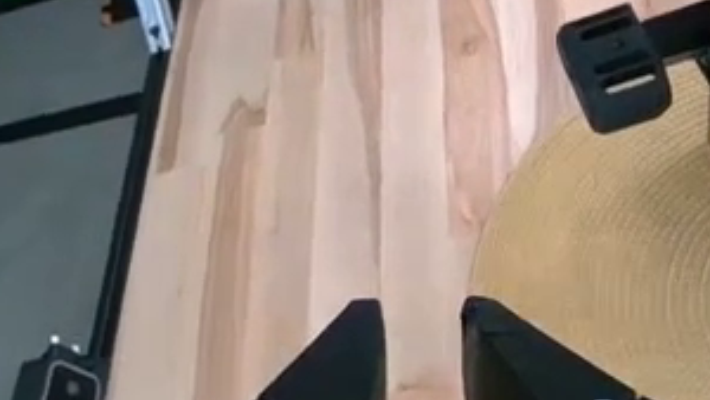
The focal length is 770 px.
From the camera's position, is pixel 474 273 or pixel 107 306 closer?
pixel 474 273

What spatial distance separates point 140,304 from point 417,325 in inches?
7.83

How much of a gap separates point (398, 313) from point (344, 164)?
12.0 centimetres

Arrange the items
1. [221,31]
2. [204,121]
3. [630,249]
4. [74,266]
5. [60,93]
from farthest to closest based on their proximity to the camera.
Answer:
[60,93] > [74,266] > [221,31] > [204,121] > [630,249]

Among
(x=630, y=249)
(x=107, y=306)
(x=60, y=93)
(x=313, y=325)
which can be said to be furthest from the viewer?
(x=60, y=93)

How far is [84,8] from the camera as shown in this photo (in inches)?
88.96

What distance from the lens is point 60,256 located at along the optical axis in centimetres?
177.2

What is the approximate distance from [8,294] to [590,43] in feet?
5.656

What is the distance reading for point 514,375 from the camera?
79 mm

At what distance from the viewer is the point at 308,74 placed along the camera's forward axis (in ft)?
1.911

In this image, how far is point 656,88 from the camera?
0.310 metres

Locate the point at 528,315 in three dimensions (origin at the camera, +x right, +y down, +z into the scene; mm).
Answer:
(97, 64, 426)

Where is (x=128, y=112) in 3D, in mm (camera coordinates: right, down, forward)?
(-566, -220, 1940)

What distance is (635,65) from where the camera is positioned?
31.5cm

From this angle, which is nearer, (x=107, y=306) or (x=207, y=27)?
(x=107, y=306)

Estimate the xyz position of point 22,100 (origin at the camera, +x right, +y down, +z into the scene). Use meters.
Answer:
(-0.919, -0.275, 2.135)

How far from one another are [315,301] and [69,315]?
1340 mm

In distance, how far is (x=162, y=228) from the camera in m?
0.555

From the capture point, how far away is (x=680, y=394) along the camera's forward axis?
378mm

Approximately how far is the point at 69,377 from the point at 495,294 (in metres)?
0.261

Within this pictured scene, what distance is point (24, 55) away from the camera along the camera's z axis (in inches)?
88.21

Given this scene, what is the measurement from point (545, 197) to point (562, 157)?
0.029 metres

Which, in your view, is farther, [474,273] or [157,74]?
[157,74]
